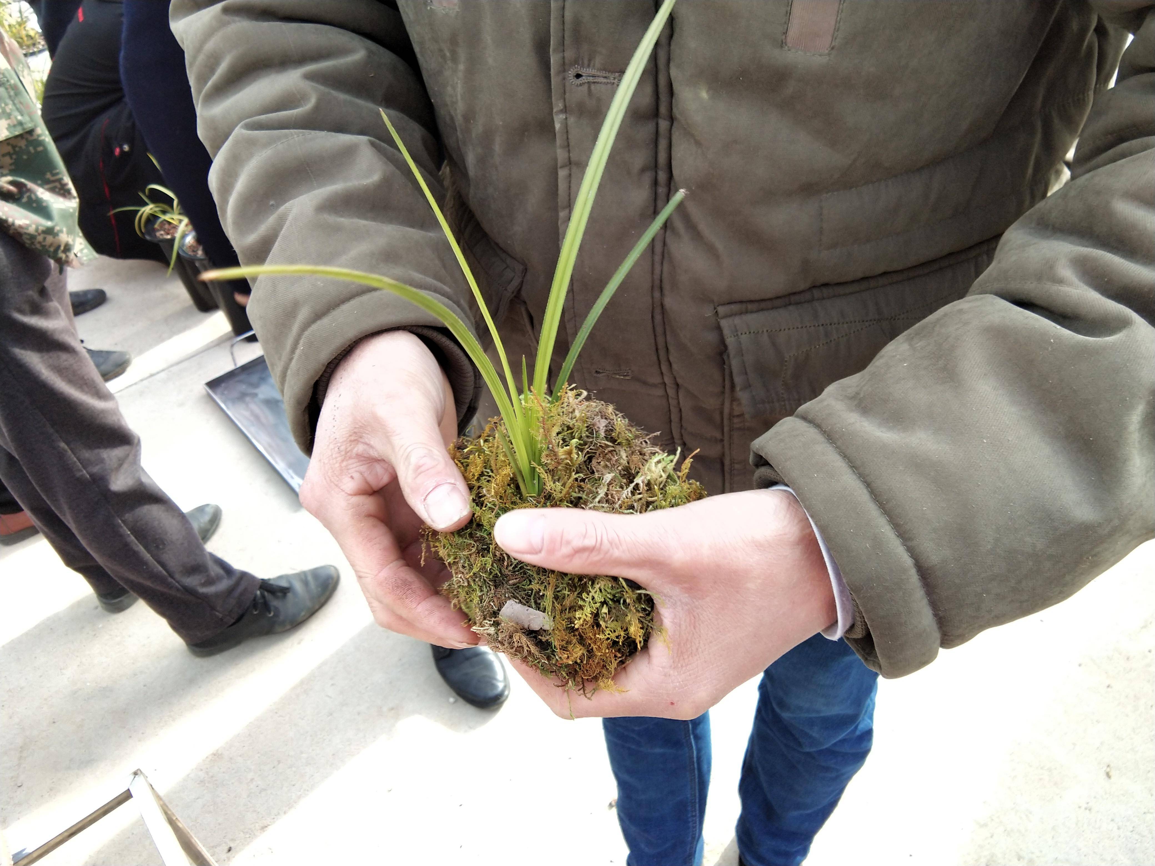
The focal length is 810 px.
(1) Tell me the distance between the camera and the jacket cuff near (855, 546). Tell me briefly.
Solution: 37.7 centimetres from the camera.
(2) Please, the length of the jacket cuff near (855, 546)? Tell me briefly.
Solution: Maybe 13.3 centimetres.
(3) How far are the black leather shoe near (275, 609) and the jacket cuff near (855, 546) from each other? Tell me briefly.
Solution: Approximately 91.8 centimetres.
